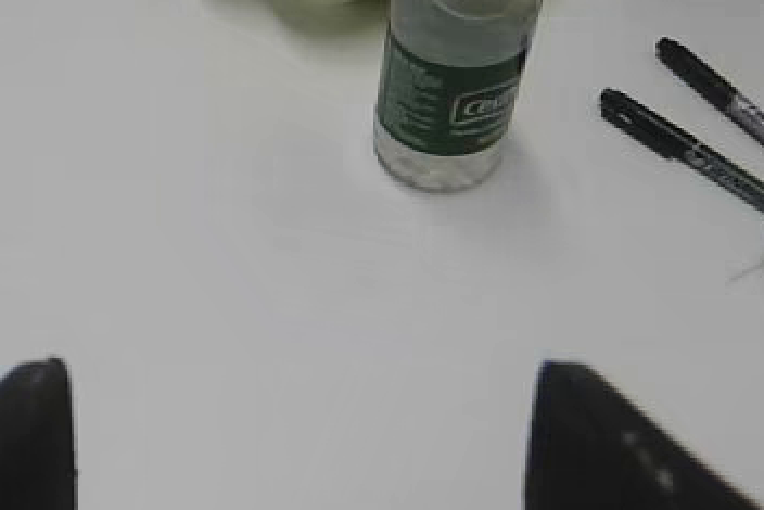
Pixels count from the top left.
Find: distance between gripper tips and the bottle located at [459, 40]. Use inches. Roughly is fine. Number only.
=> 12
